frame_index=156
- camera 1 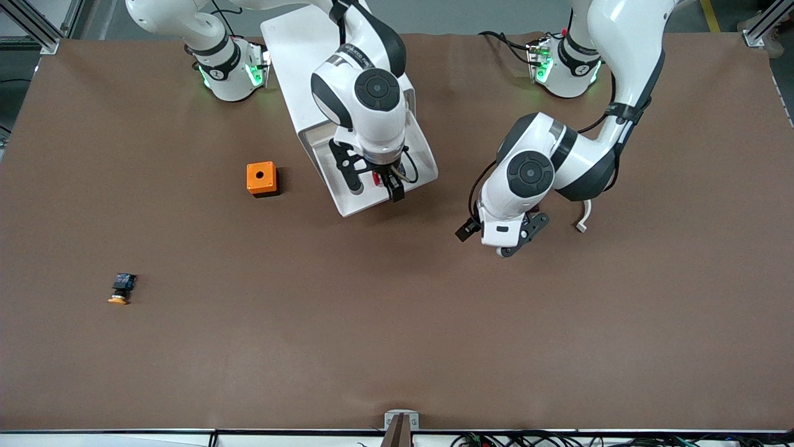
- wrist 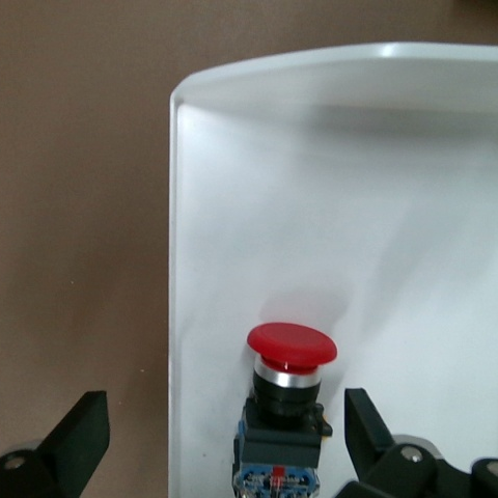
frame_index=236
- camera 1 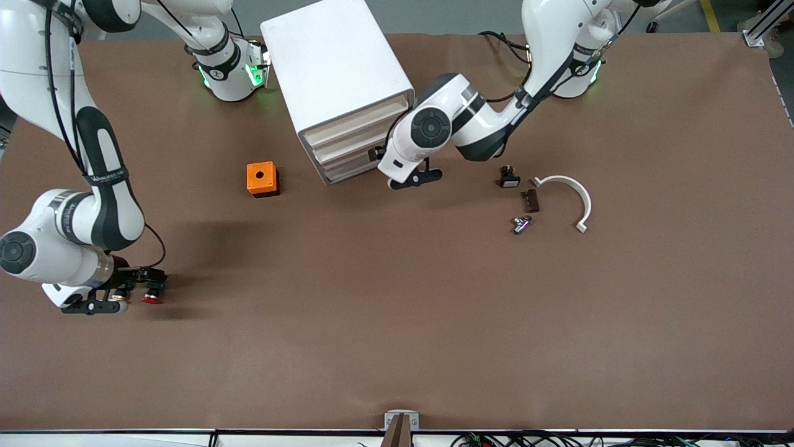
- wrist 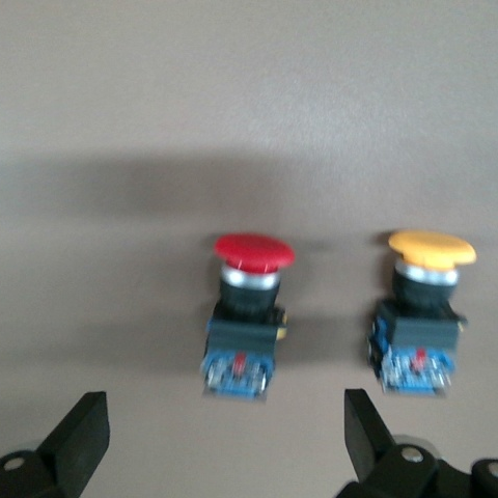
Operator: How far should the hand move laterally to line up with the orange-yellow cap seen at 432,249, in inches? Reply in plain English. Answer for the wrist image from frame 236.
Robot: The side offset from the fingertips to the orange-yellow cap seen at 432,249 works out to 3.7 inches to the right.
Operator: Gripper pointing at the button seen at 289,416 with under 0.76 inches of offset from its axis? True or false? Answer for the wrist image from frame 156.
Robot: False.
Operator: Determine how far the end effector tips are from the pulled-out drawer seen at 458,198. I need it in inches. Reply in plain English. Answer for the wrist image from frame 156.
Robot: Measured from the fingertips, the pulled-out drawer seen at 458,198 is 5.6 inches away.
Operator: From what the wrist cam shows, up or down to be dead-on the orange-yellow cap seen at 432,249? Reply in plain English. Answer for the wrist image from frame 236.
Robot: In the gripper's camera frame, the direction toward the orange-yellow cap seen at 432,249 is up.
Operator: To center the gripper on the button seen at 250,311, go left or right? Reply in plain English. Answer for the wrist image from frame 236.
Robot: To line up with the button seen at 250,311, the gripper must shift right.
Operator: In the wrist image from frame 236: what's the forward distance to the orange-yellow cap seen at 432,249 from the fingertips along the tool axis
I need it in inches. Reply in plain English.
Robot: The along-axis distance from the fingertips to the orange-yellow cap seen at 432,249 works out to 1.0 inches.
